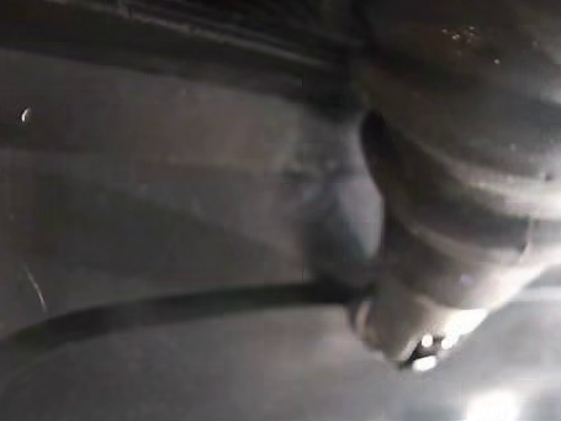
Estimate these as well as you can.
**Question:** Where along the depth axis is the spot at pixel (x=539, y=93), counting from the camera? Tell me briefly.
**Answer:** Somewhere near 6.1 cm.

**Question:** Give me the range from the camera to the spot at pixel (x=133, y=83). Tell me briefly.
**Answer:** That's 9.8 cm.

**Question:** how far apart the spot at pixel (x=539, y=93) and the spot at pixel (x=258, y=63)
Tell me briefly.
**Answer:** ~6.2 cm

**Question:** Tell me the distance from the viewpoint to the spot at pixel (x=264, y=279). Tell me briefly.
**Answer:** Around 11.2 cm.

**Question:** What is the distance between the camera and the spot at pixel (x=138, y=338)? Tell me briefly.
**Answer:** Close to 10.9 cm.

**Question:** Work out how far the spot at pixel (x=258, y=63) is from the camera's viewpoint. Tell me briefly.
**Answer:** Roughly 9.7 cm from the viewpoint.

